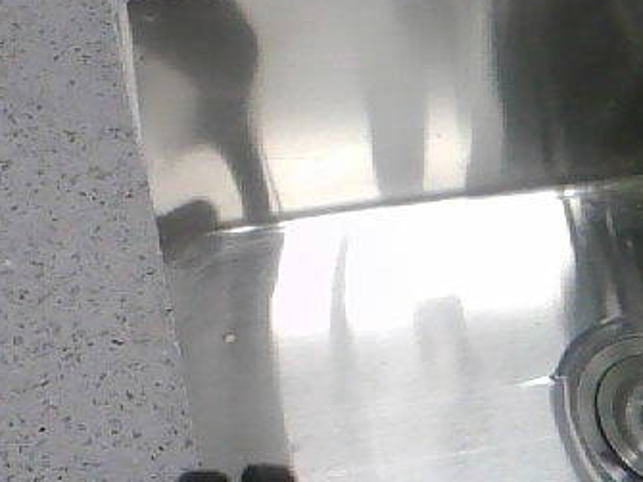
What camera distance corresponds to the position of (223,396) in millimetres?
515

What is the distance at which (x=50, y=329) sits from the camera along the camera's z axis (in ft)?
1.015

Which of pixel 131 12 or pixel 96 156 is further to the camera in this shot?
pixel 131 12

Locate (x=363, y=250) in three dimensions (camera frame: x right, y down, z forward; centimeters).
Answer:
(2.5, 0.6, 57.6)

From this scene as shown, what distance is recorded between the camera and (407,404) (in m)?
0.533

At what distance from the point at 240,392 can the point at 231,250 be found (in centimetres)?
8.9

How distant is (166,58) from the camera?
0.437 meters

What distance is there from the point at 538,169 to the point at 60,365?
0.380 meters

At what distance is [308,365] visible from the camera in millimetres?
533

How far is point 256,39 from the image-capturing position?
44.6cm

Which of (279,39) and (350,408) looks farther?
(350,408)

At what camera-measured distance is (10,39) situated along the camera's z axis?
37.1 centimetres

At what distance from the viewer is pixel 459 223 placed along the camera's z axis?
0.597 metres

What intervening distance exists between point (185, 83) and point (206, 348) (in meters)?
0.155

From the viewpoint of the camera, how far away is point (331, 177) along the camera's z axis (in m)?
0.552

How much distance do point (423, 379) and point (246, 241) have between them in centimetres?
13.1

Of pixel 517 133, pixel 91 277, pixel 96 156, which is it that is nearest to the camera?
pixel 91 277

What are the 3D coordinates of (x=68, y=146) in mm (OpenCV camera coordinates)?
(-95, -35, 349)

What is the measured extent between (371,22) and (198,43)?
8.5cm

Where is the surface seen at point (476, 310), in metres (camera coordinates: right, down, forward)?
(0.092, 0.041, 0.571)

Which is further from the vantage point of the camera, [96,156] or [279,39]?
[279,39]

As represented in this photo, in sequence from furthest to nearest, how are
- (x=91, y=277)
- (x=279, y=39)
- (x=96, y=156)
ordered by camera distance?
1. (x=279, y=39)
2. (x=96, y=156)
3. (x=91, y=277)

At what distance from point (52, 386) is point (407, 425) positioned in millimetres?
270
